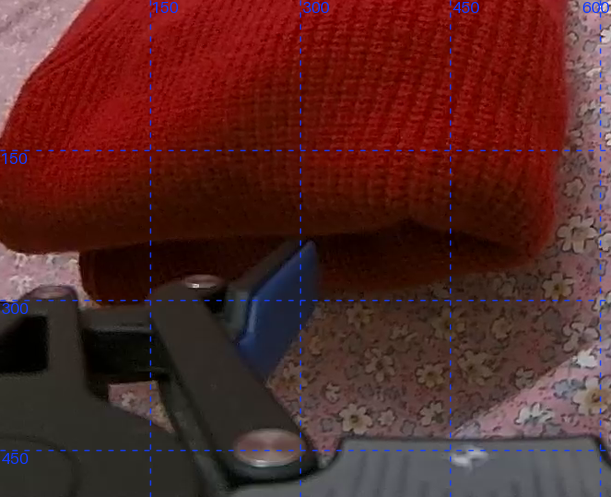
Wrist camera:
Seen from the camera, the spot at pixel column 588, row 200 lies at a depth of 203 millimetres.
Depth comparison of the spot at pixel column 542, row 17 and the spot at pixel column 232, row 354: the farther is the spot at pixel column 542, row 17.
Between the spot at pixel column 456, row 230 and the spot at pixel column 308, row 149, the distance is 42 millimetres.
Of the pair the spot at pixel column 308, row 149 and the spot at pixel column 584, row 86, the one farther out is the spot at pixel column 584, row 86.
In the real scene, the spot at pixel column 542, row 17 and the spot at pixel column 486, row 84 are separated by 30 millimetres, point to point.
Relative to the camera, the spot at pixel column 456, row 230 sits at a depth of 166 millimetres.
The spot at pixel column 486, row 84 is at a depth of 163 millimetres.
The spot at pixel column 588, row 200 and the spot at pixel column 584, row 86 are 45 millimetres apart.
